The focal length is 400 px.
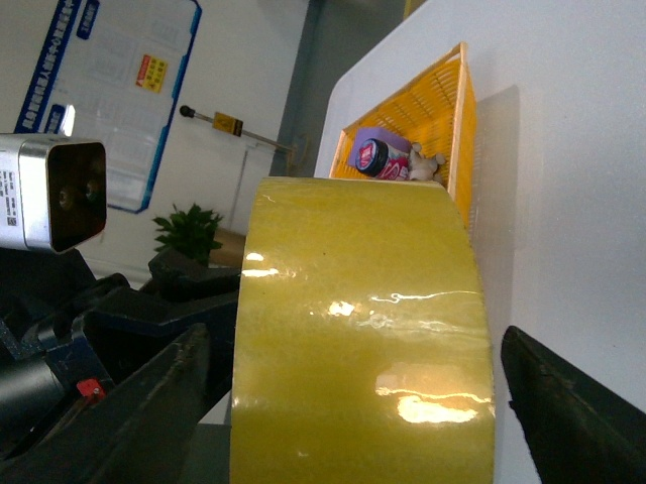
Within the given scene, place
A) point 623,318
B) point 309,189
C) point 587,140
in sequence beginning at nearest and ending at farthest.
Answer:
point 309,189
point 623,318
point 587,140

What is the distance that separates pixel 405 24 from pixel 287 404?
796 mm

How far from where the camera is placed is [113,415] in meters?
0.067

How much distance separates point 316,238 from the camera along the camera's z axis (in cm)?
9.2

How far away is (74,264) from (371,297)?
147 millimetres

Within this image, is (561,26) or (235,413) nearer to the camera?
(235,413)

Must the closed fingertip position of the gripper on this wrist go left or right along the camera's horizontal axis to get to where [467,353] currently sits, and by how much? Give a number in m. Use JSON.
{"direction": "right", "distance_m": 0.021}

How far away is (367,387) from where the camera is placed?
80 mm

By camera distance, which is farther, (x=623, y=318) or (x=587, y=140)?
(x=587, y=140)

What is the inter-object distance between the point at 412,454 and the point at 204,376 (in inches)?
1.86

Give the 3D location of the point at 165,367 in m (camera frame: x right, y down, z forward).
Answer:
(-0.031, 0.024, 0.079)

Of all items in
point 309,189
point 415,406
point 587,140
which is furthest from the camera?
point 587,140

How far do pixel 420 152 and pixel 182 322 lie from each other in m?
0.480

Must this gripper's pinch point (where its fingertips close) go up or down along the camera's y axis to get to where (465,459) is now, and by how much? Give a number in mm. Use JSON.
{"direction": "down", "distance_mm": 19}

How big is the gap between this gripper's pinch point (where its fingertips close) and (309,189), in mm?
39

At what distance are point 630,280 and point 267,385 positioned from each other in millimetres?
326

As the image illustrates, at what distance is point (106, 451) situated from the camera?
0.198 ft

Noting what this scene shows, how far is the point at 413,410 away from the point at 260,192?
0.201 ft

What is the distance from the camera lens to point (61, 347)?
0.133m

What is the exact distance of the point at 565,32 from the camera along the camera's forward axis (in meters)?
0.409

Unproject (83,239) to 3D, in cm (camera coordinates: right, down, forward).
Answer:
(-9.1, -0.3, 15.1)

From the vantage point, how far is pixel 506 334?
96mm

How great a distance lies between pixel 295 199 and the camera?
0.100 meters

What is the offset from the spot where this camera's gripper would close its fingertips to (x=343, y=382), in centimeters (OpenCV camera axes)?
(-0.4, 0.5, -2.0)

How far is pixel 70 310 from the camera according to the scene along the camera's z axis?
14.6cm

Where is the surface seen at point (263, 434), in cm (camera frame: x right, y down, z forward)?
(-1.2, 3.7, 8.0)

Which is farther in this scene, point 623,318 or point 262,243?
point 623,318
